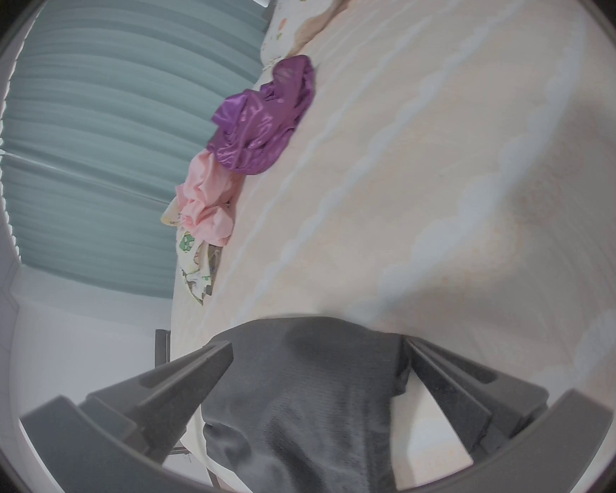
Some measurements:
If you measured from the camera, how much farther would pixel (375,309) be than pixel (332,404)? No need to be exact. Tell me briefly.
Roughly 1 in farther from the camera.

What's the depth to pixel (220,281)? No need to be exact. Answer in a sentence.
It's about 11 in away.

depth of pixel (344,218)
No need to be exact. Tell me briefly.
Somewhere near 5 in.

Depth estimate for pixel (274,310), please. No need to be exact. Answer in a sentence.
It's roughly 6 in from the lens.

